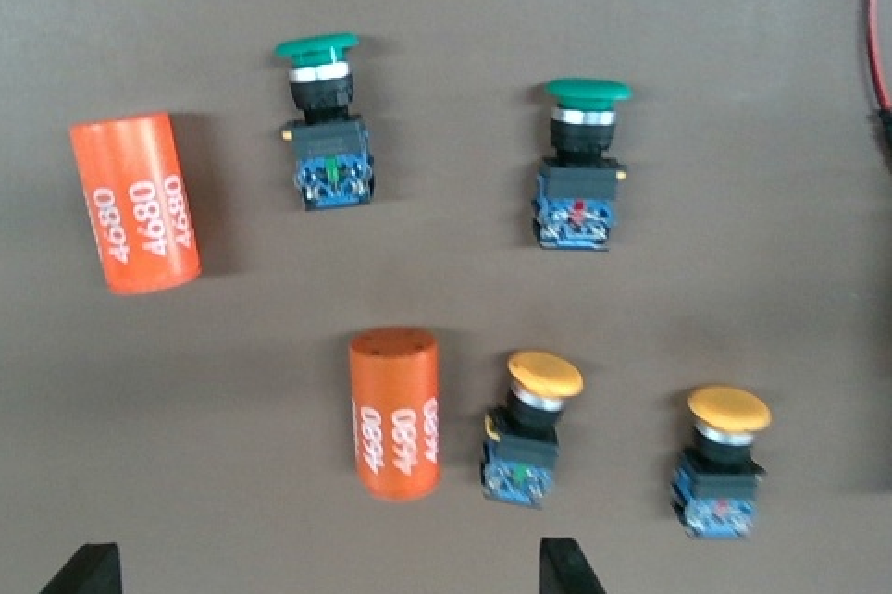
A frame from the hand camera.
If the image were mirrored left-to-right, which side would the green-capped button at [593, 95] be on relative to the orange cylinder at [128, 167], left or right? Left.
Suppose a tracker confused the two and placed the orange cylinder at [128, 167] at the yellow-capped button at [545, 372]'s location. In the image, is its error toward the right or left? Right.
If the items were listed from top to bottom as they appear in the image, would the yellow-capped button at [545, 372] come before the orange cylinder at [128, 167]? No.
